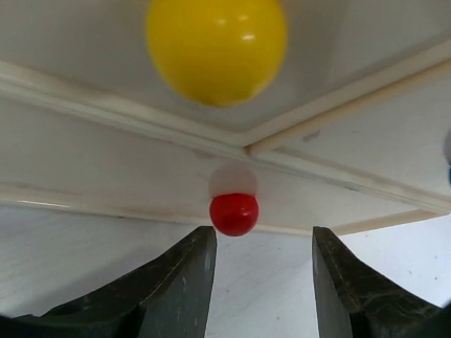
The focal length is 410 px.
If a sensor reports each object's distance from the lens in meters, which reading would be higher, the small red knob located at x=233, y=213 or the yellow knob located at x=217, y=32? the small red knob
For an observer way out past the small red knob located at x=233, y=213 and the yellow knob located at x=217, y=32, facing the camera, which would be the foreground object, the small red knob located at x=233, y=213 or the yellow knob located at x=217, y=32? the small red knob
